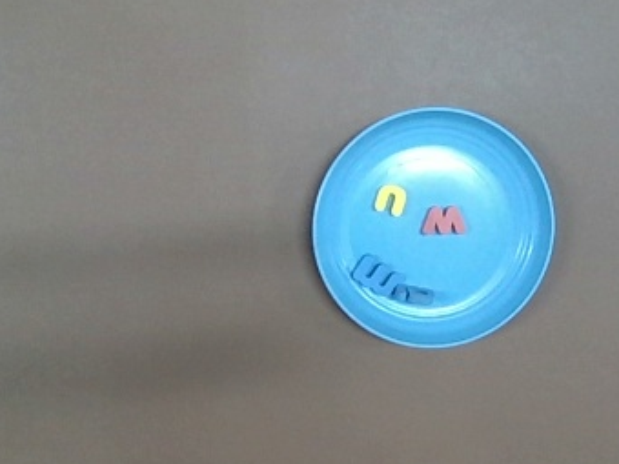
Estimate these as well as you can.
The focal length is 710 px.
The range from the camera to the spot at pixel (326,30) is 57.3 centimeters.
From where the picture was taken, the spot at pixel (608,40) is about 56.5 centimeters away.
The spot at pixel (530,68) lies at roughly 57.1 centimeters from the camera.
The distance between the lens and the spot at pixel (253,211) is 59.5 centimeters.
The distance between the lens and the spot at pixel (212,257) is 60.1 centimeters.
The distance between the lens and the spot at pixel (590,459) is 61.3 centimeters.
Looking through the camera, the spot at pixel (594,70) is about 56.9 centimeters away.
